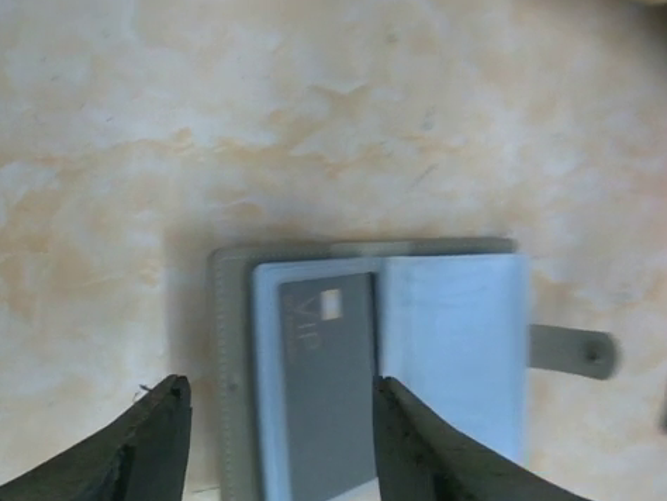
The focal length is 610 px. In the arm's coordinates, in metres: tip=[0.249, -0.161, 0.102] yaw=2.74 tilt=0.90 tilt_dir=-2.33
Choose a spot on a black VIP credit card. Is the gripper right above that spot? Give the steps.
Black VIP credit card: pixel (325, 306)
Where the gripper would land: (186, 355)
Offset right in the image ≈ 0.046 m
Offset up in the image ≈ 0.020 m
Image right, in the arm's axes = (cos(yaw), sin(yaw)) = (cos(2.74), sin(2.74)) = (-0.920, 0.391)
Image up, in the arm's axes = (-sin(yaw), cos(yaw)) = (-0.391, -0.920)
Move = offset right * image right + offset up * image up = 0.046 * (-0.920, 0.391) + 0.020 * (-0.391, -0.920) = (-0.050, 0.000) m
Target = tip + move = (0.249, -0.161) + (-0.050, 0.000) = (0.199, -0.161) m
Length of the move = sqrt((-0.050)^2 + 0.000^2) = 0.050 m
Lined up (within 0.02 m)? 0.050 >= 0.02, so no
